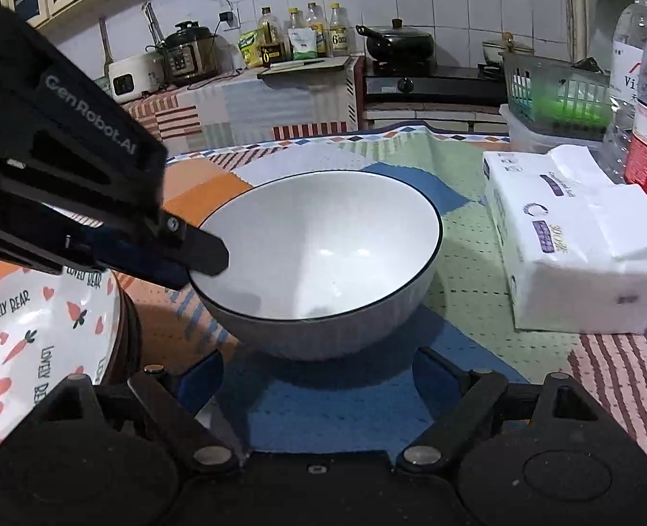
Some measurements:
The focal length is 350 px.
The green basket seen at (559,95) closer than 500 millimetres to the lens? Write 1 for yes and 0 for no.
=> 1
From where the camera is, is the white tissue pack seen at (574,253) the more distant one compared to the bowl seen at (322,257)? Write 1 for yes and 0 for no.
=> 0
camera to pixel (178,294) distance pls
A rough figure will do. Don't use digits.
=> two hundred twenty-eight millimetres
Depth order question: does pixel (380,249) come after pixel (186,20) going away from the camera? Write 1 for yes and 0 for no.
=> 0
